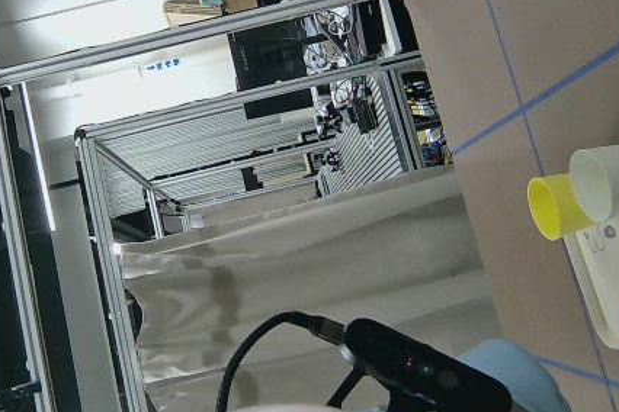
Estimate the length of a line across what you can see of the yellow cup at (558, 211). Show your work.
Real size ≈ 7.2 cm
Opposite edges: (541, 177), (570, 234)
Size in the image = √((570 − 541)² + (234 − 177)²) = 64 px
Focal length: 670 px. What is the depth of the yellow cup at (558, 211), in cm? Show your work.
Depth = focal length × real size ÷ size in the image = 670 × 7.2 ÷ 64 = 75.4 cm
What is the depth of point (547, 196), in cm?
78.8
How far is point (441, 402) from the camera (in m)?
0.38
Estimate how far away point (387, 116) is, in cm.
205.3
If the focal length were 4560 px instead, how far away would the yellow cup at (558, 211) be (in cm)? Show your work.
Depth = focal length × real size ÷ size in the image = 4560 × 7.2 ÷ 64 = 513.0 cm
